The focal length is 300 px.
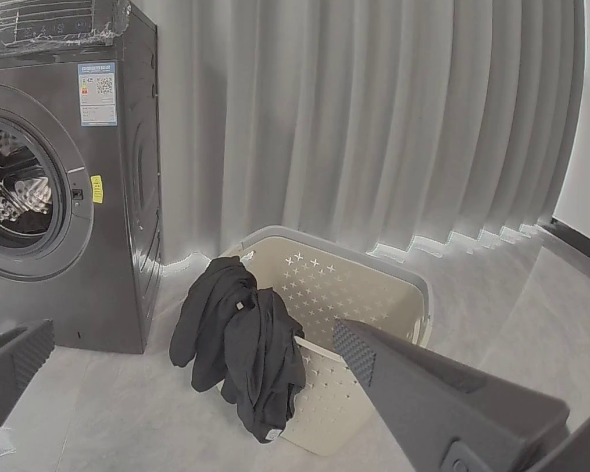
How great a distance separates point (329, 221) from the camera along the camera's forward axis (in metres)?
1.174

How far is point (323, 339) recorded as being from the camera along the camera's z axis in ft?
2.578

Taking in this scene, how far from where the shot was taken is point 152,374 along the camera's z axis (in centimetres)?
68.2

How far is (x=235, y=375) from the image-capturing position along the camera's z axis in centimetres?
46.7

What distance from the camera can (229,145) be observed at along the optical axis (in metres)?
0.902

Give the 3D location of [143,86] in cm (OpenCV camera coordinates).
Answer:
(-32.7, -33.4, 56.3)

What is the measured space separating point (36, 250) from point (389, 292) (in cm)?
75.3

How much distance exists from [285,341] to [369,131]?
851mm

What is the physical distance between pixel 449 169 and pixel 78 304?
56.16 inches

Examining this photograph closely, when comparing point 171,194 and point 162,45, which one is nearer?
point 162,45

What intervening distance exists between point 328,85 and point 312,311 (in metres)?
0.704

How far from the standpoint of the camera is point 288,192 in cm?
106.4

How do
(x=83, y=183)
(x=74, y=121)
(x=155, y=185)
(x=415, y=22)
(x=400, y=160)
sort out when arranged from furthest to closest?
(x=400, y=160) > (x=415, y=22) > (x=155, y=185) > (x=83, y=183) > (x=74, y=121)

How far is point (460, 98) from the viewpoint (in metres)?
1.143

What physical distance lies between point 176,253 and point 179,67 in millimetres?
646

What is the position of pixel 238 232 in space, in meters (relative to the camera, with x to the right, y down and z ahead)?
(-0.209, -0.012, 1.131)

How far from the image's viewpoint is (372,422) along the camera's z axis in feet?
2.271

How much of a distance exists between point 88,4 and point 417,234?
1.494 meters

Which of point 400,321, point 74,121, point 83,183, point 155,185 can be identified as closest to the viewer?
point 74,121

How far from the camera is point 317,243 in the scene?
0.699 meters

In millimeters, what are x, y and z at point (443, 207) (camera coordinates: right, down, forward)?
(677, -107, 1380)

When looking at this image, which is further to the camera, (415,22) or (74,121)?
(415,22)

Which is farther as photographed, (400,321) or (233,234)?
(233,234)
